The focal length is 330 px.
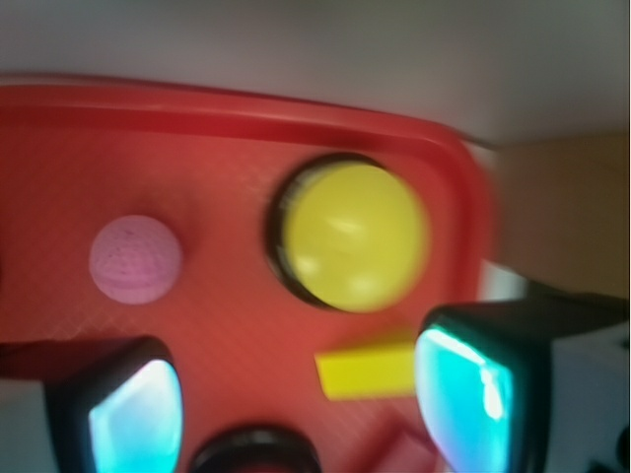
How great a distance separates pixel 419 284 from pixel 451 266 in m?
0.02

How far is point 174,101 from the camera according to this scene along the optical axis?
147 mm

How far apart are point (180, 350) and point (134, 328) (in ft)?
0.09

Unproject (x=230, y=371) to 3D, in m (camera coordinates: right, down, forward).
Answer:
(-0.040, 0.074, 0.183)

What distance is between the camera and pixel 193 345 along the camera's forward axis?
6.98 inches

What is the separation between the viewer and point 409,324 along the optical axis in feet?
0.64

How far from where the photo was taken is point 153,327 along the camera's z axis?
172 mm

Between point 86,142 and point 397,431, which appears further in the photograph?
point 397,431

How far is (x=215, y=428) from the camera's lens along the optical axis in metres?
0.19

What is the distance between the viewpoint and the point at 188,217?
6.50 inches

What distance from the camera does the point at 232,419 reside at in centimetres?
18.7

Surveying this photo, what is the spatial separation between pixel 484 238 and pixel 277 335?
0.434ft

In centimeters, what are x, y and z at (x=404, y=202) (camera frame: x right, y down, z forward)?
(4.9, -1.8, 15.2)

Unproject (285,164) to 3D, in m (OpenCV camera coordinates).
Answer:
(-0.007, -0.040, 0.169)

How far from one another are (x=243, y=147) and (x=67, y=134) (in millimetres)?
84

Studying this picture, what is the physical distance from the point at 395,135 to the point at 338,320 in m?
0.11

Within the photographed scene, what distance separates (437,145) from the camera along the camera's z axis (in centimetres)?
17.4

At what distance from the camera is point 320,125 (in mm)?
158

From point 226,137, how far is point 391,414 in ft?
0.64
